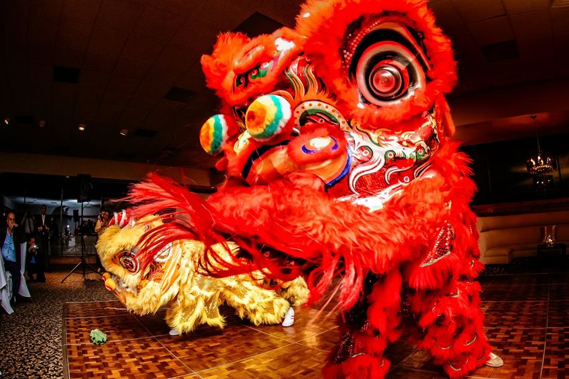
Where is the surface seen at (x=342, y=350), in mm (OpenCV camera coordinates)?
(149, 409, 816)

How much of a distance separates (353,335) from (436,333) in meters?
0.28

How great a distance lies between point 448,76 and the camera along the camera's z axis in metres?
0.75

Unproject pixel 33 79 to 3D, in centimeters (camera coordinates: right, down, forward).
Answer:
(-354, -155, 452)

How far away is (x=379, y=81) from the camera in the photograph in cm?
72

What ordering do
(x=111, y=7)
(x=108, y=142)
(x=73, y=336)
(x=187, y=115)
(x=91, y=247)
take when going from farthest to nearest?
(x=91, y=247)
(x=108, y=142)
(x=187, y=115)
(x=111, y=7)
(x=73, y=336)

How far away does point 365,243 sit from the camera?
1.91 feet

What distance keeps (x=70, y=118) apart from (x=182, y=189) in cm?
638

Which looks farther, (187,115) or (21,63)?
(187,115)

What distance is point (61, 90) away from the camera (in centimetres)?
480

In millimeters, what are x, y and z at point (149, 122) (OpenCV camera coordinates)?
(-2407, -1207, 5734)

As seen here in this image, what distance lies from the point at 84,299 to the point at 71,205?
34.0 feet

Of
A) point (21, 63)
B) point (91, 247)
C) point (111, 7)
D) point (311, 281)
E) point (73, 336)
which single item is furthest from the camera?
point (91, 247)

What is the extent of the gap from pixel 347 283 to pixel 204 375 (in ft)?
2.60

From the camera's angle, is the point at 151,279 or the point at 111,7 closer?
the point at 151,279

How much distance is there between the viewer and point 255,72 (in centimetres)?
78

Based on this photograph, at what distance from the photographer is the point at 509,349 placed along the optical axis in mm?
1190

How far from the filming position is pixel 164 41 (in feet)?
11.9

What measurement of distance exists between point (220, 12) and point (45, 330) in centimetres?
295

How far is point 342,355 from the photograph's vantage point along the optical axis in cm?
81

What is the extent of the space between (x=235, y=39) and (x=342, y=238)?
64 cm

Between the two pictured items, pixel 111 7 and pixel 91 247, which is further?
pixel 91 247

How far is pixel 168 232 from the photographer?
67 cm
